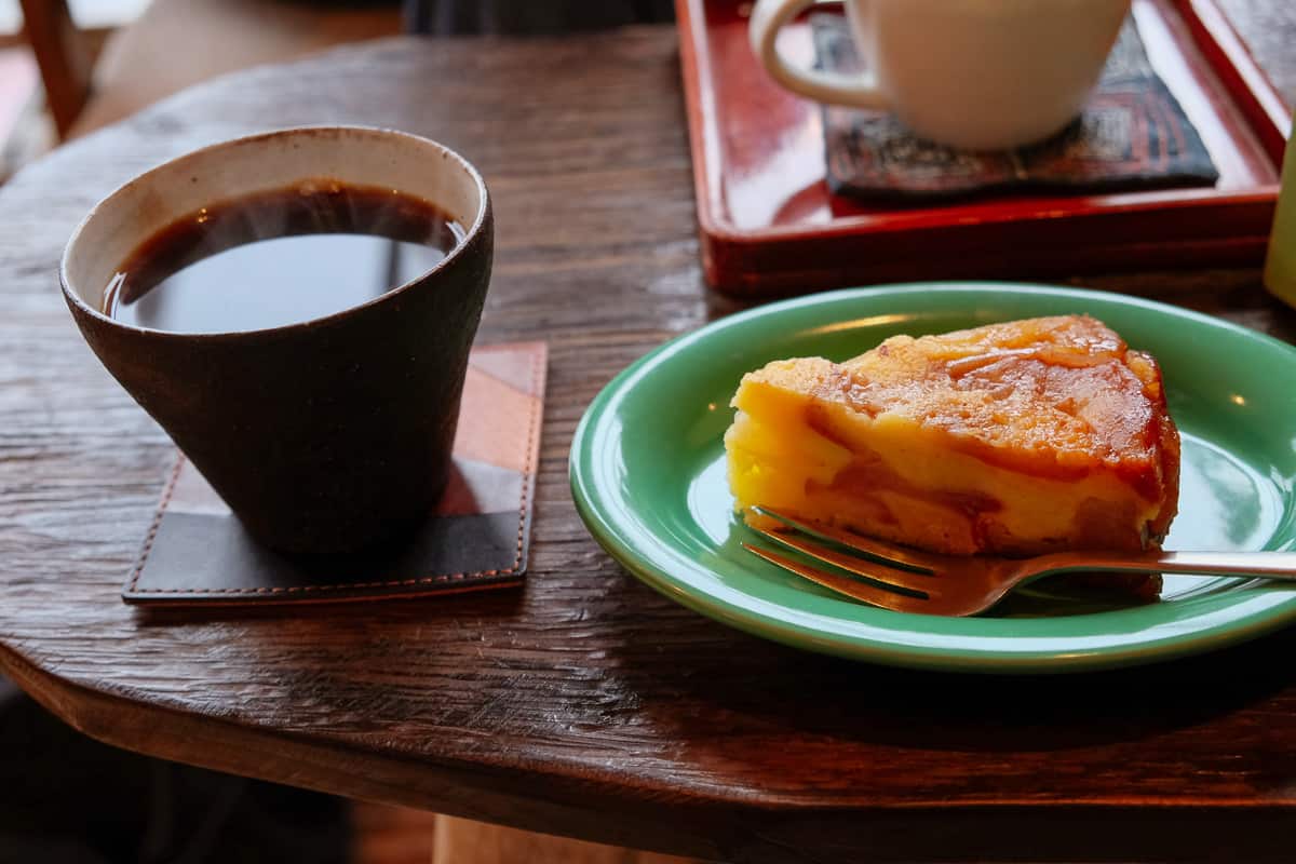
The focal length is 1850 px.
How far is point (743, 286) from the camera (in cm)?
48.7
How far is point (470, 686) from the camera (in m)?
0.362
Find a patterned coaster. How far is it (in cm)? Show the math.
Location: (406, 567)
Endpoints: (125, 598), (538, 455)
Size in pixels = sqrt((538 - 125)^2 + (598 - 455)^2) = 437 px
Physical size ≈ 9.4 cm
Distance = focal length * physical size / size in pixels = 1850 * 9.4 / 437 = 39.8 cm
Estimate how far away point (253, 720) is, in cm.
35.9
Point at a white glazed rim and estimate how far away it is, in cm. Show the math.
Location: (265, 175)
Endpoints: (66, 245), (467, 160)
Size in pixels = sqrt((467 - 66)^2 + (245 - 160)^2) = 410 px
Physical size ≈ 9.0 cm
Distance = focal length * physical size / size in pixels = 1850 * 9.0 / 410 = 40.6 cm
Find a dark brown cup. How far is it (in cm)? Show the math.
Location: (310, 380)
Endpoints: (205, 150), (395, 531)
Size in pixels = sqrt((395 - 205)^2 + (531 - 150)^2) = 426 px
Physical size ≈ 8.6 cm
Distance = focal length * physical size / size in pixels = 1850 * 8.6 / 426 = 37.3 cm
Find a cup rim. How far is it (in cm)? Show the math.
Location: (296, 325)
Endpoints: (58, 279), (486, 189)
Size in pixels = sqrt((486 - 58)^2 + (279 - 189)^2) = 437 px
Physical size ≈ 8.7 cm
Distance = focal length * physical size / size in pixels = 1850 * 8.7 / 437 = 36.8 cm
